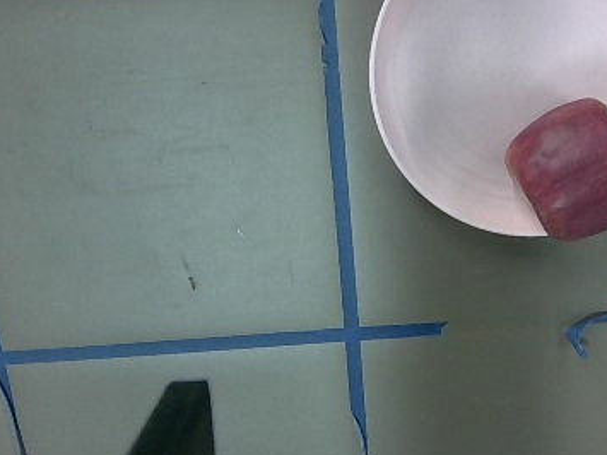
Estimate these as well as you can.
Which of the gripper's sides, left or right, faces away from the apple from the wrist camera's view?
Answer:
Left.
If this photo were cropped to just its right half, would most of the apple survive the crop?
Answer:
Yes.
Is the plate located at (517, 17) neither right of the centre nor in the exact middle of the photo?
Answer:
No.
